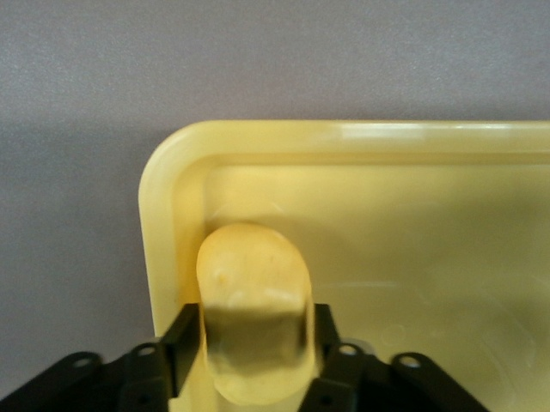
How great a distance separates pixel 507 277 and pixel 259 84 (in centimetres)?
18.7

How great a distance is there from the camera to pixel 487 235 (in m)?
0.195

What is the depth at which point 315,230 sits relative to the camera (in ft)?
0.628

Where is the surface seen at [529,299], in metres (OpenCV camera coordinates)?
(0.159, 0.057, 0.209)

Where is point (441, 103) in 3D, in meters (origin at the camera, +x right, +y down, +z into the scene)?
(0.086, -0.056, 0.173)

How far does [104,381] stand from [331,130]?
0.129m

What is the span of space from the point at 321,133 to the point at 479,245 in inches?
4.86

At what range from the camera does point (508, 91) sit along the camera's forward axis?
0.172 metres

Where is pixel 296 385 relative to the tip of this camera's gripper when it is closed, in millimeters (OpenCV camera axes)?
(19, 21, -8)

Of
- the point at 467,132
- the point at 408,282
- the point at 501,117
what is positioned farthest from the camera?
the point at 408,282

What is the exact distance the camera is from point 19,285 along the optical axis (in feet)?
0.645

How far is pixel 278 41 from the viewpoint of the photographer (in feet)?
0.531

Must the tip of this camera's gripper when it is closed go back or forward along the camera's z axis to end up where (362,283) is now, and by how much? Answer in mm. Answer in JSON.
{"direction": "forward", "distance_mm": 38}

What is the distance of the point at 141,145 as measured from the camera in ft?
0.574

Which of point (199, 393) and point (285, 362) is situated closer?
point (285, 362)

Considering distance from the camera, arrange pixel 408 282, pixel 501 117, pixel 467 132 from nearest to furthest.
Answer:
pixel 467 132
pixel 501 117
pixel 408 282

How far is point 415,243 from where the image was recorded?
0.642 ft

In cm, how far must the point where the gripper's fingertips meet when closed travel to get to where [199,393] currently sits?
8.2

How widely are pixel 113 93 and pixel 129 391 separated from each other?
0.460ft

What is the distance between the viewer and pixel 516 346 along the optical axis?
0.718ft

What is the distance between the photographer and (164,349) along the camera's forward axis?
0.119 m

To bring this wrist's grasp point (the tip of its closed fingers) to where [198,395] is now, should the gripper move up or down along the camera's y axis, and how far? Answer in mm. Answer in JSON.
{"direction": "down", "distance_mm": 56}

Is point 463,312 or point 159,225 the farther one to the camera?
point 463,312

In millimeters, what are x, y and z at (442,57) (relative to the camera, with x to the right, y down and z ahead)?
(83, -77, 167)

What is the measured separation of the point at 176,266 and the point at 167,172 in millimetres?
52

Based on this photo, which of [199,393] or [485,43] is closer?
[485,43]

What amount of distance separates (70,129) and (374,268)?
0.606 feet
